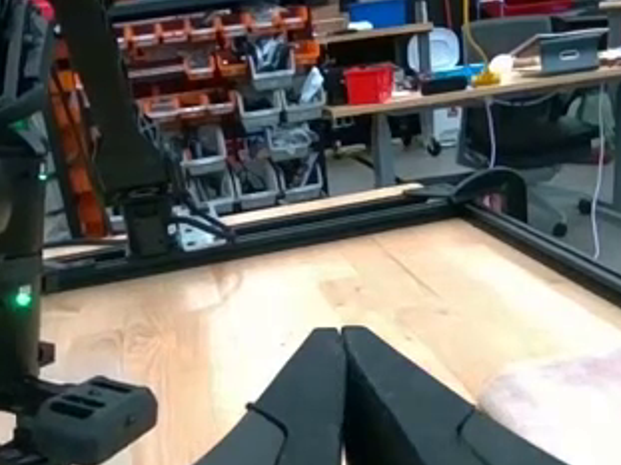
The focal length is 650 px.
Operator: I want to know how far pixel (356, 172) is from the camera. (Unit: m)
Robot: 3.516 m
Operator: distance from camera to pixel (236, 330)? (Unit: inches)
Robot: 21.8 in
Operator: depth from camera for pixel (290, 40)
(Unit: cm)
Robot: 215.4 cm
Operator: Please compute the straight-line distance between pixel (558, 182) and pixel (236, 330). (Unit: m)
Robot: 3.204 m
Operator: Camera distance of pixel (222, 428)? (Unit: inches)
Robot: 16.5 in
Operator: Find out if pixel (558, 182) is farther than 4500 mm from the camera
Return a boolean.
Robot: false
